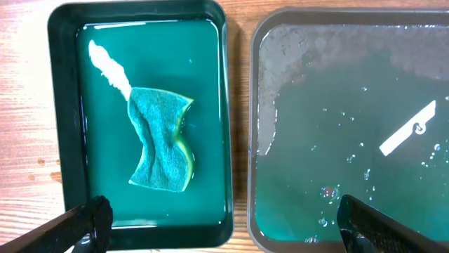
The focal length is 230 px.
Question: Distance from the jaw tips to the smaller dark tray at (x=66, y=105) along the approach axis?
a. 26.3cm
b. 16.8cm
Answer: b. 16.8cm

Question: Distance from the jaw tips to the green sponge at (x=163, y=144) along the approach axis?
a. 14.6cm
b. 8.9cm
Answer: a. 14.6cm

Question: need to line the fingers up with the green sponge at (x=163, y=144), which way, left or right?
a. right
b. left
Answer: b. left

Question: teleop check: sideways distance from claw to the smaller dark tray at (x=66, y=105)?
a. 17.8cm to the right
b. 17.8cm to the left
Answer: b. 17.8cm to the left

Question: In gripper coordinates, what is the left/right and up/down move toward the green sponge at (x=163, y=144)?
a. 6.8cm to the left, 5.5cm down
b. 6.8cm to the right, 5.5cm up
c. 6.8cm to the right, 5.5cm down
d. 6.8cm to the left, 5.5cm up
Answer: a. 6.8cm to the left, 5.5cm down

